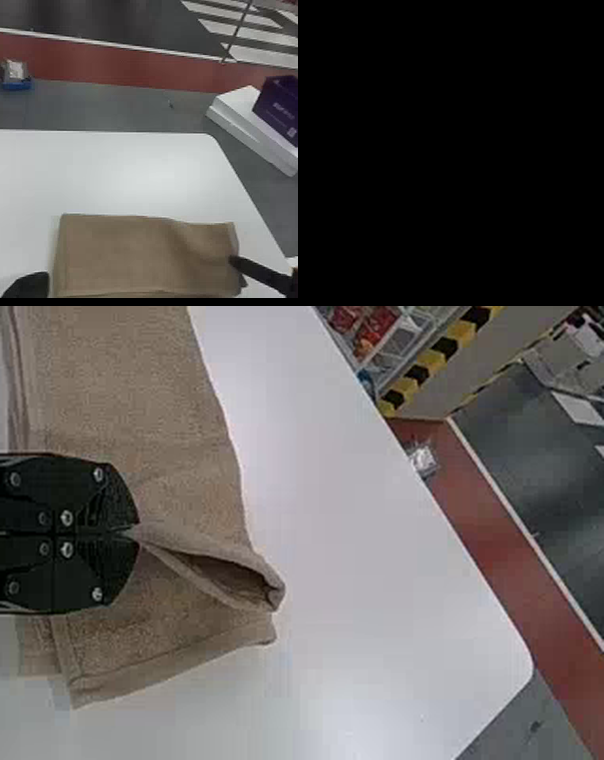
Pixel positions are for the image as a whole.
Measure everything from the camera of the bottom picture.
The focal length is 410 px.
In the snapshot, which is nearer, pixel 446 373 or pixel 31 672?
pixel 31 672

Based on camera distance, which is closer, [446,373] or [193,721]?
[193,721]

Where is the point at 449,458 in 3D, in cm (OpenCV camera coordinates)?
(103.8, -52.6, 294.9)

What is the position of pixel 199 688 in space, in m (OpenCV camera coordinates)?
(-0.073, 0.110, 0.286)

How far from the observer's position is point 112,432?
12.76 inches

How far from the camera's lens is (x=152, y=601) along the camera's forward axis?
0.286 metres

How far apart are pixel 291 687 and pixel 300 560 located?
0.123 metres

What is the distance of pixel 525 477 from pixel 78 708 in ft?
13.164

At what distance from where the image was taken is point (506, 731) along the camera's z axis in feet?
5.781

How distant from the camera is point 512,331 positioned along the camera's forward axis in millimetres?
2321

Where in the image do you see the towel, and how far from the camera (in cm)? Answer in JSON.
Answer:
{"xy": [124, 411], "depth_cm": 34.0}

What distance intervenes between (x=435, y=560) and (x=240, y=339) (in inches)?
15.09

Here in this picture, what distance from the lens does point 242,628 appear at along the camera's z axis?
0.309m

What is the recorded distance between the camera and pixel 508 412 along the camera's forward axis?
4.317 m

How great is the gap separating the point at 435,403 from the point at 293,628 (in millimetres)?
2690

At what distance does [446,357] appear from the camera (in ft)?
7.362

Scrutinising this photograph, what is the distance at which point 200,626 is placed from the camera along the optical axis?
297 millimetres

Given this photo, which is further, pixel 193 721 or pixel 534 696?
pixel 534 696
